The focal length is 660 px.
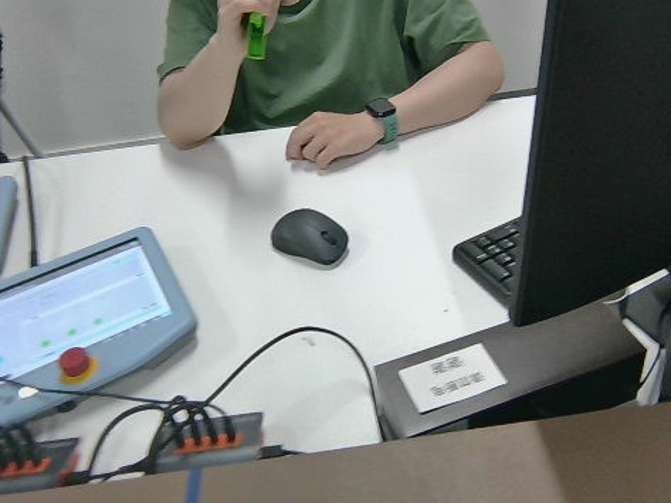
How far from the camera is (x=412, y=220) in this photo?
0.844 m

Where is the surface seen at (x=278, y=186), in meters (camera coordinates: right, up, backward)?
(-0.081, 0.094, -0.945)

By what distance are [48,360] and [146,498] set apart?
0.280m

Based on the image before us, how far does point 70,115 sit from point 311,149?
171.3 cm

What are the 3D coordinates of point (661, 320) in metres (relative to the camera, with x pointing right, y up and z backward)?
(0.329, -0.070, -0.646)

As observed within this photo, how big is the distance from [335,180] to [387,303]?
0.266m

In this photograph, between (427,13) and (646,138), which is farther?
(427,13)

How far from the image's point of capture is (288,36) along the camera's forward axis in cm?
106.2

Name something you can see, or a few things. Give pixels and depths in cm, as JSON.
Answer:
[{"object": "white side counter", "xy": [346, 288], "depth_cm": 76.3}, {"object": "person", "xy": [331, 21], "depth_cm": 106.3}, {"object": "mouse", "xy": [309, 235], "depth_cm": 80.2}, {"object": "keyboard", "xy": [494, 258], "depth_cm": 73.9}, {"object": "small white label", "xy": [450, 377], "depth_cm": 55.7}]

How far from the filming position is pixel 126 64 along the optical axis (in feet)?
7.408

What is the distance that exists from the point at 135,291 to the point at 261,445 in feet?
0.875

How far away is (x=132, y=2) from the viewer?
2.121m

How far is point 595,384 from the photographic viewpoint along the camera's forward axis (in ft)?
1.822

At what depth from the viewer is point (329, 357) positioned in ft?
2.247

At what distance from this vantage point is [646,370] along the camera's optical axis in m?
0.611

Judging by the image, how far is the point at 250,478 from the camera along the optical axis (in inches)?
18.60

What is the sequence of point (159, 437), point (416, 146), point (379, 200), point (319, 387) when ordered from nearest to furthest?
point (159, 437), point (319, 387), point (379, 200), point (416, 146)
